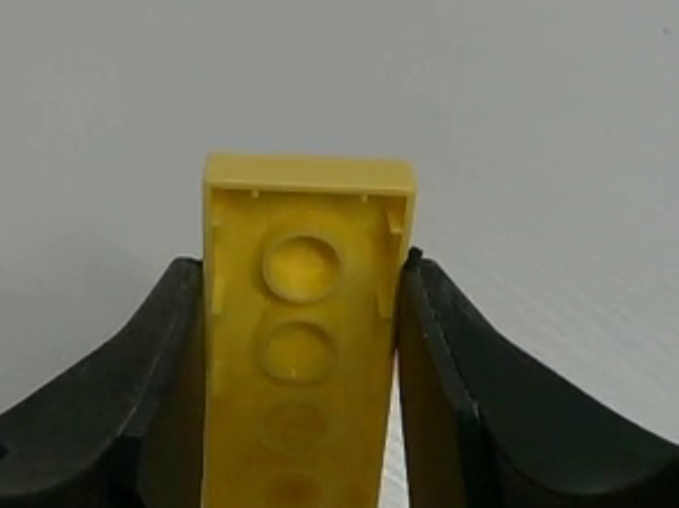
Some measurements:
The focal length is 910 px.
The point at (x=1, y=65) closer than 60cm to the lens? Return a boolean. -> True
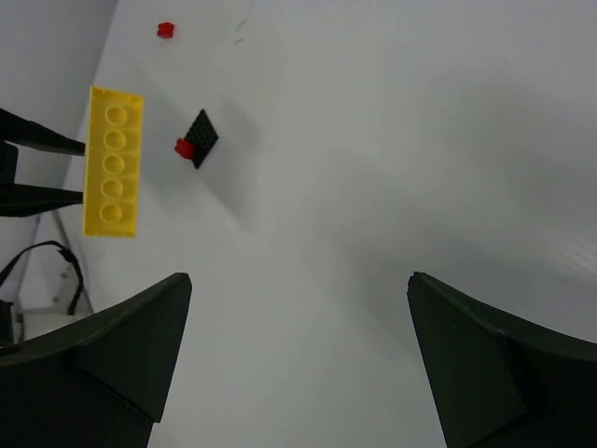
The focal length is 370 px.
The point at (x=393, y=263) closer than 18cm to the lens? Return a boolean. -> False
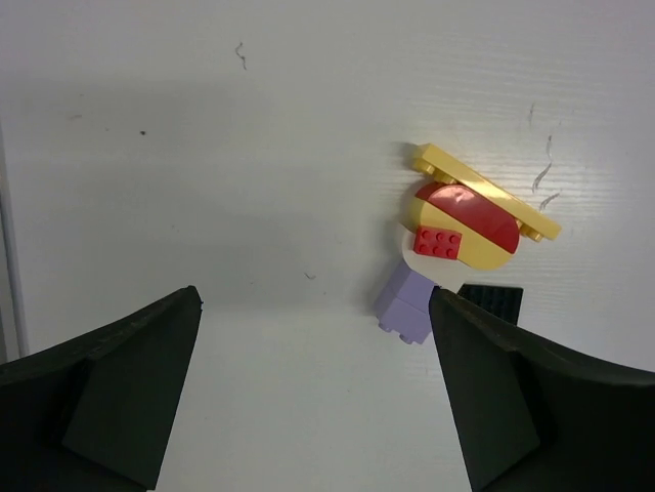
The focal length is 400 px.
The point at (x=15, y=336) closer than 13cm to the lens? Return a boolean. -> False
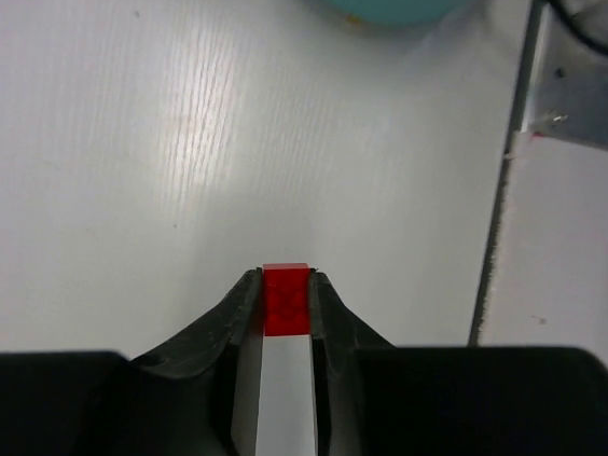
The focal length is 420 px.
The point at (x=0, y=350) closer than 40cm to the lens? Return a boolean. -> True
